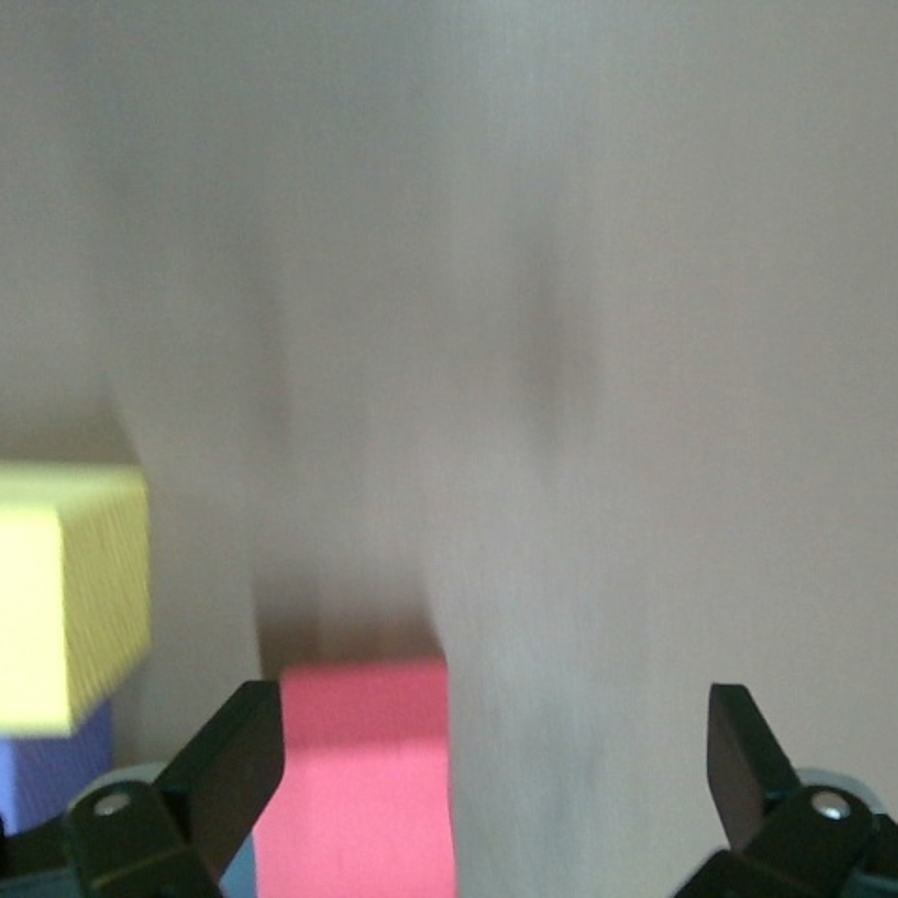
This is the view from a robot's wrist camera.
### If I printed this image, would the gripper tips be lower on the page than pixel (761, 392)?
Yes.

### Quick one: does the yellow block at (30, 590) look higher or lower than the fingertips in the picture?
Higher.

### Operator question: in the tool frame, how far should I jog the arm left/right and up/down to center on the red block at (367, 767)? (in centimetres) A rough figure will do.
Left by 4 centimetres; down by 3 centimetres.

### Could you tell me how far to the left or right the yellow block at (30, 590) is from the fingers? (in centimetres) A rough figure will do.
Left by 12 centimetres.

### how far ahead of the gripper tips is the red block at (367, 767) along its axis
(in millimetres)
Around 35 millimetres.

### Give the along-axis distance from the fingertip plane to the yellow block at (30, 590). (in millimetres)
Around 26 millimetres.

